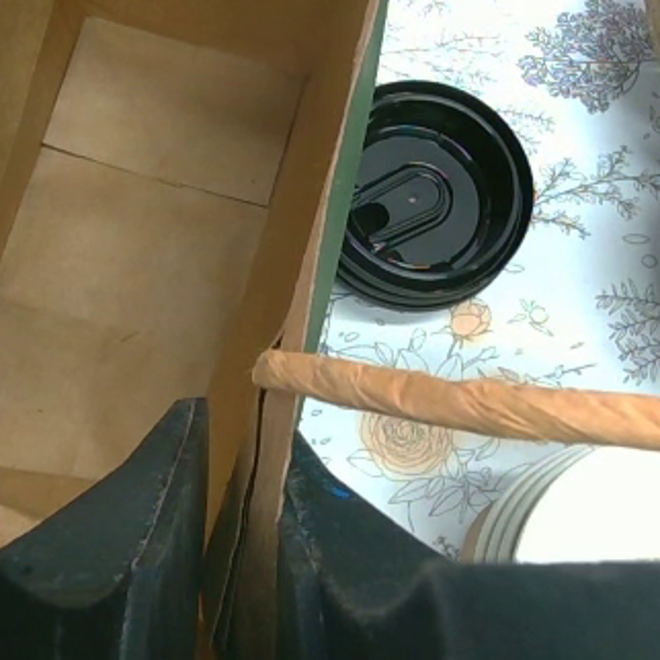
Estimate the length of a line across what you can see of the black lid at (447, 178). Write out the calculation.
Actual size ≈ 9.1 cm
Endpoints: (420, 309), (465, 92)
Size in pixels = √((465 − 420)² + (309 − 92)²) = 222 px
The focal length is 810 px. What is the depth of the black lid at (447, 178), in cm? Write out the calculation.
Depth = focal length × actual size ÷ size in pixels = 810 × 9.1 ÷ 222 = 33.2 cm
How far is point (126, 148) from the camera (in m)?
0.318
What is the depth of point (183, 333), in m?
0.310
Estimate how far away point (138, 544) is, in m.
0.082
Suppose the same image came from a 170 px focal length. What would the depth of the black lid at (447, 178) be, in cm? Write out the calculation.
Depth = focal length × actual size ÷ size in pixels = 170 × 9.1 ÷ 222 = 7.0 cm
